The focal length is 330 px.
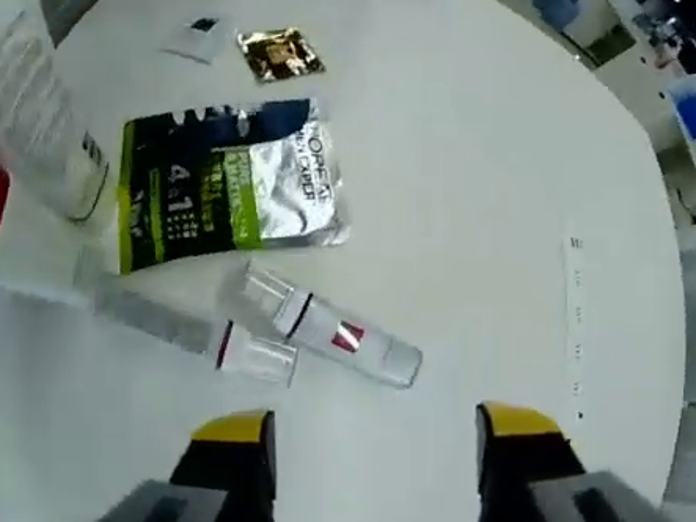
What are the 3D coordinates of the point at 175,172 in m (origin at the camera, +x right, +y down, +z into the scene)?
(-0.116, -0.058, 0.193)

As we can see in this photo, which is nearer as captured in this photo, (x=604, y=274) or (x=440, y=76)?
(x=440, y=76)

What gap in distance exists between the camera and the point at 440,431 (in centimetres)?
21.6

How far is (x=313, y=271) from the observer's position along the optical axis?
0.213m

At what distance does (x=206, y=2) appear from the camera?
23.2 centimetres

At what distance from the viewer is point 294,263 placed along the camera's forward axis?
0.210 meters

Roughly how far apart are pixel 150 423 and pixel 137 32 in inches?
12.55

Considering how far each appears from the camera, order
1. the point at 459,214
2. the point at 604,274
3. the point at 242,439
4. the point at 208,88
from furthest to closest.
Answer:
1. the point at 604,274
2. the point at 459,214
3. the point at 208,88
4. the point at 242,439

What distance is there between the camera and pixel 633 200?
42.2 cm

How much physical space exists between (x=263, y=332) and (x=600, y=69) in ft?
10.195

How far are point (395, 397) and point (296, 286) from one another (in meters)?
0.102

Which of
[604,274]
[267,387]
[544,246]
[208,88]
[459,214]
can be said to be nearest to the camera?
[267,387]

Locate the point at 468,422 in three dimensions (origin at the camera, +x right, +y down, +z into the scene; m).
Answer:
(0.093, 0.127, 0.225)

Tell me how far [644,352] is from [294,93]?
0.587 m

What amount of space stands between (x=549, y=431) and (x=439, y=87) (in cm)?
32.1

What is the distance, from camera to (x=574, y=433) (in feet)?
0.858

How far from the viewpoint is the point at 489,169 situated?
29.0cm

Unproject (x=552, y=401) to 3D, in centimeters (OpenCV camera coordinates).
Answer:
(19.7, 13.9, 25.7)

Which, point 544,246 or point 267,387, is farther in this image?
point 544,246

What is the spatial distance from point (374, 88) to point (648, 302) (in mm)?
530

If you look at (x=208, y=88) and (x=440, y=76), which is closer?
(x=208, y=88)

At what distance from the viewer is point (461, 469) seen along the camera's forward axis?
0.214 meters

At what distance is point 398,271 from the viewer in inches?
9.17
